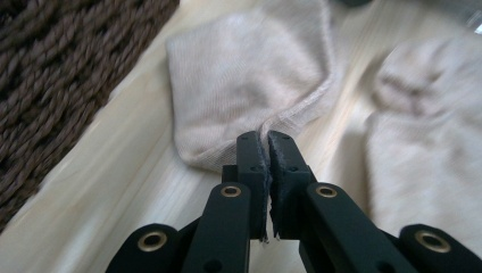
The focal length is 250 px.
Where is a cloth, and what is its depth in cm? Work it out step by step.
Position in the image: (251, 63)
Endpoints: (174, 112), (332, 51)
Size in pixels = √((332 − 174)² + (112 − 51)²) = 169 px
Physical size ≈ 7.3 cm
Depth = focal length × physical size ÷ size in pixels = 250 × 7.3 ÷ 169 = 10.8 cm
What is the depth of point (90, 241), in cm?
10.6
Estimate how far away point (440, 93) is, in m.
0.134
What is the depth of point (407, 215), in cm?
11.0
